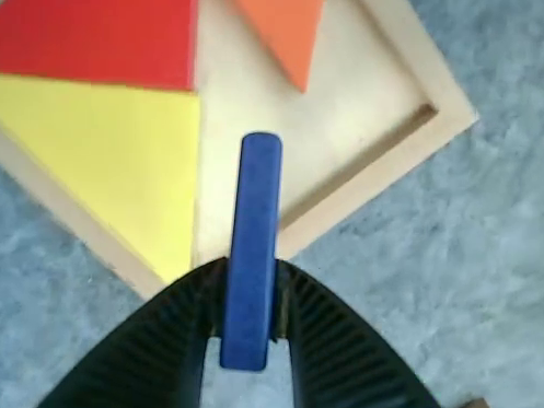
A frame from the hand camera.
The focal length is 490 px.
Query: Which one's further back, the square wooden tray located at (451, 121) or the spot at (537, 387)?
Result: The spot at (537, 387), it's more distant.
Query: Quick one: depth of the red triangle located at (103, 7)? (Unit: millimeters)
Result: Maybe 132 millimeters.
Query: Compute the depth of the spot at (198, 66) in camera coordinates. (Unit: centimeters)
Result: It's about 14.8 centimeters away.
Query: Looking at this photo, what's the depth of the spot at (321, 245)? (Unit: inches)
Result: Somewhere near 6.9 inches.
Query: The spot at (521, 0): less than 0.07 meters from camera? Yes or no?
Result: no
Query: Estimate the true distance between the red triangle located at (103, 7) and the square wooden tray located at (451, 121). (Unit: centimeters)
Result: Straight line: 10.7 centimeters.
